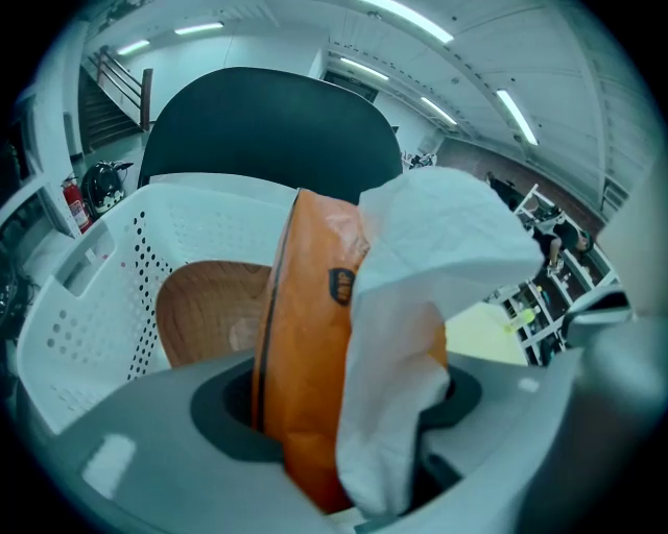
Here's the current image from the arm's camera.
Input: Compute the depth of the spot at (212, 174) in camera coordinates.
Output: The spot at (212, 174) is at a depth of 0.173 m.
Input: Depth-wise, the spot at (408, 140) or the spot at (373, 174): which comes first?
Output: Weighing the spot at (408, 140) against the spot at (373, 174) for camera distance, the nearer is the spot at (373, 174).
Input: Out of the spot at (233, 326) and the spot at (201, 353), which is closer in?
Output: For the spot at (233, 326) versus the spot at (201, 353), closer to the camera is the spot at (201, 353).
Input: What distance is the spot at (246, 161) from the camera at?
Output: The estimated depth of the spot at (246, 161) from the camera is 0.183 m.
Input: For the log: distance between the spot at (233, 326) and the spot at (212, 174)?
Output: Going straight from the spot at (233, 326) to the spot at (212, 174) covers 0.238 m.
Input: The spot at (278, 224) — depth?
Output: Relative to the camera, the spot at (278, 224) sits at a depth of 0.185 m.
